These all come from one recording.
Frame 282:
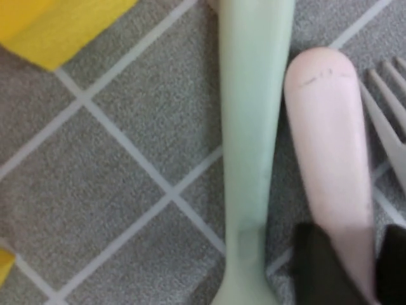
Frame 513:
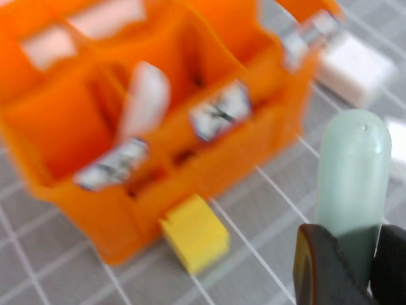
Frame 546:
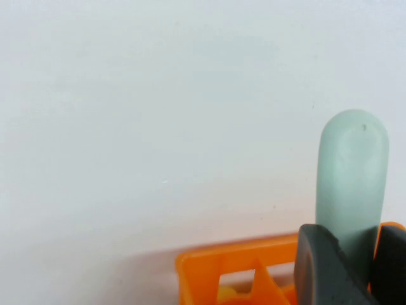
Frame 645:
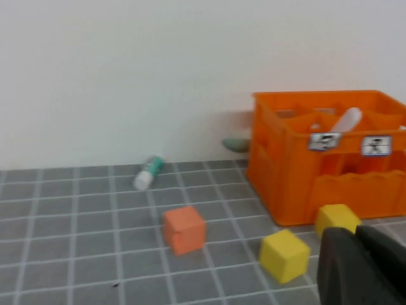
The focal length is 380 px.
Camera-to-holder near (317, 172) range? approx. 44.8 centimetres
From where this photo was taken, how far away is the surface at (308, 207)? approx. 47.0 centimetres
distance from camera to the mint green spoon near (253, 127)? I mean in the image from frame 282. approx. 10.8 centimetres
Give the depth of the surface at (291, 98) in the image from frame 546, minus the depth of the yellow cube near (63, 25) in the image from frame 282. 21.8 centimetres
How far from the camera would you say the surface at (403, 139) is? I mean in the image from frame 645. approx. 45.9 centimetres
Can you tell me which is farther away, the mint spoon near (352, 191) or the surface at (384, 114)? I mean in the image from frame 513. the surface at (384, 114)
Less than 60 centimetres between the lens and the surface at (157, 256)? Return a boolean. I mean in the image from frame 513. true
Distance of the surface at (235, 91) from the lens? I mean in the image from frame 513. approx. 22.2 centimetres
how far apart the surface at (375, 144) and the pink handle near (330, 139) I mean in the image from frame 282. approx. 2.4 centimetres
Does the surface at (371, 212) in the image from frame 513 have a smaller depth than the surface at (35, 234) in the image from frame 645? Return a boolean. true
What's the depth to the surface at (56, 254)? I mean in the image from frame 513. approx. 30.1 centimetres
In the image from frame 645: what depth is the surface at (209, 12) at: approx. 51.8 centimetres
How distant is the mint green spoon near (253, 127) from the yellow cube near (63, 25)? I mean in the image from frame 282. approx. 5.5 centimetres
